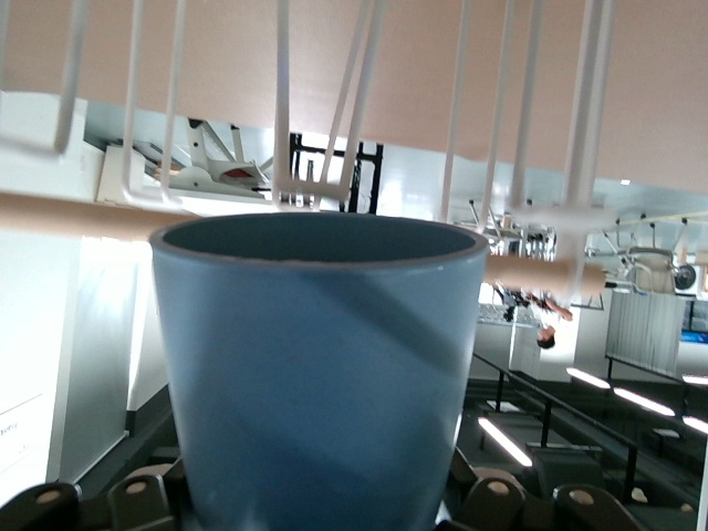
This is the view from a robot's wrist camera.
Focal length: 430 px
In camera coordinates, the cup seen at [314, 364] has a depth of 7.9 cm.
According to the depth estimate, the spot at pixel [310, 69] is 38.1 cm from the camera.
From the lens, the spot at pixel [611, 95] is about 37.1 cm away.
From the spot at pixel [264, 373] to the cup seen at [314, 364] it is 1.0 cm.
